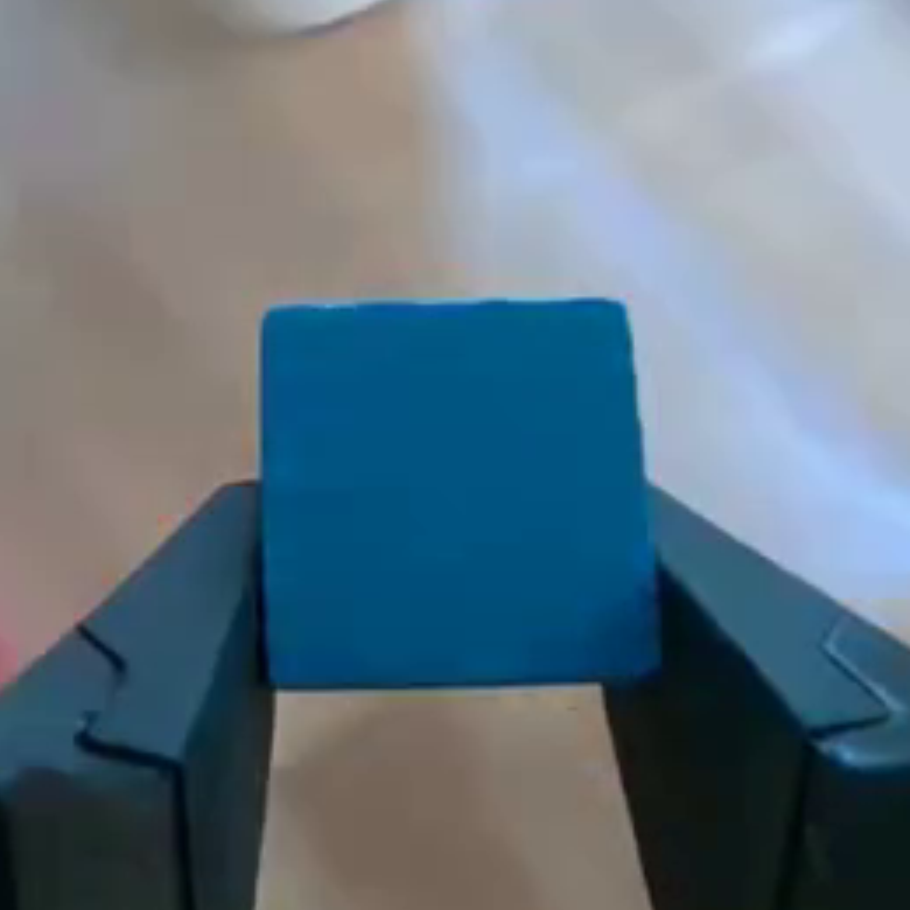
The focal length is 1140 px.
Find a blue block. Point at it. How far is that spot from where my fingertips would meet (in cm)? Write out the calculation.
Where the fingertips would meet: pixel (428, 528), depth ≈ 10.9 cm
Blue block: pixel (456, 544), depth ≈ 8.6 cm
Ahead = object depth − fingertip depth = 8.6 − 10.9 = -2.3 cm
Right of the fingertips ≈ 0.0 cm
Down from the fingertips ≈ -0.3 cm
Total distance = √(ahead² + right² + down²) = √((-2.3)² + 0.0² + (-0.3)²) = 2.3 cm
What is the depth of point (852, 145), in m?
0.281
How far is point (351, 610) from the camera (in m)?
0.085
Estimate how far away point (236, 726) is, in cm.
8.1
